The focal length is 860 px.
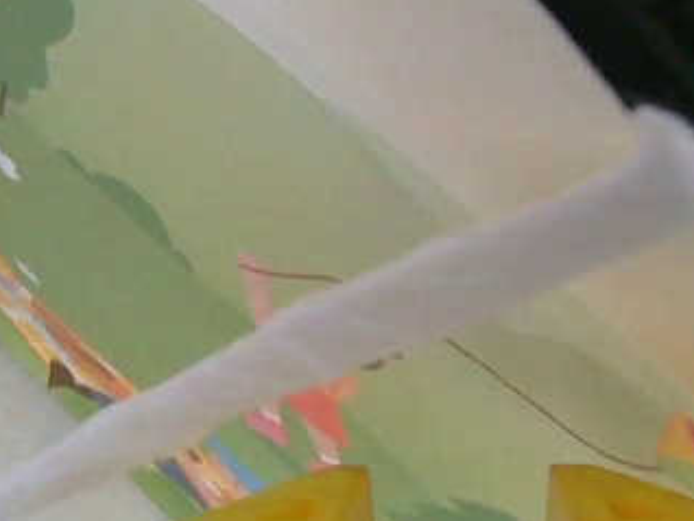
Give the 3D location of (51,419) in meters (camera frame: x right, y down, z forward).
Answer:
(-0.089, 0.048, 0.276)

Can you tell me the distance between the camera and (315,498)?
0.084m

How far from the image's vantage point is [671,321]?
7.3 cm

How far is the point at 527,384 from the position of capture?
99mm

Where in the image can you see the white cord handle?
(356, 319)

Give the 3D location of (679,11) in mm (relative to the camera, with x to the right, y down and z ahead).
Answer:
(27, -20, 65)

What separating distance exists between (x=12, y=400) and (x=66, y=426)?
18 mm

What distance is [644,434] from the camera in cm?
8.9

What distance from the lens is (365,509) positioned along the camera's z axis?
8.9 centimetres

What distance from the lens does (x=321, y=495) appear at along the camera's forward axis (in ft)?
0.277

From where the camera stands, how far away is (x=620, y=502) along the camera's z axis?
7.9cm

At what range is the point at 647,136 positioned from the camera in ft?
0.210
